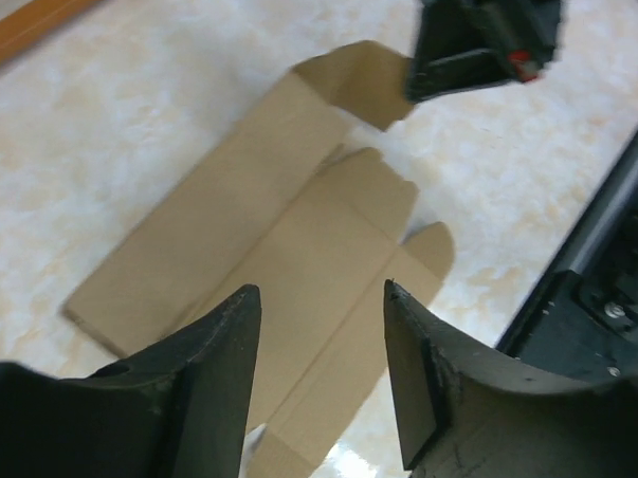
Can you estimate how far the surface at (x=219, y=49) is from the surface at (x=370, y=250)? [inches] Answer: 8.3 inches
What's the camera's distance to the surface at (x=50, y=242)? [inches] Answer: 11.5 inches
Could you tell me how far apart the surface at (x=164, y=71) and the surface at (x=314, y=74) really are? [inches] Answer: 5.9 inches
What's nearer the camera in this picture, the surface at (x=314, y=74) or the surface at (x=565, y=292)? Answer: the surface at (x=314, y=74)
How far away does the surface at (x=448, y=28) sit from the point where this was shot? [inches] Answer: 8.9 inches
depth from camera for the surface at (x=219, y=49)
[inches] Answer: 13.7 inches
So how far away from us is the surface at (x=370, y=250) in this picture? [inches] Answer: 13.3 inches
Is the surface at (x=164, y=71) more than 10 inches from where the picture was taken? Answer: yes
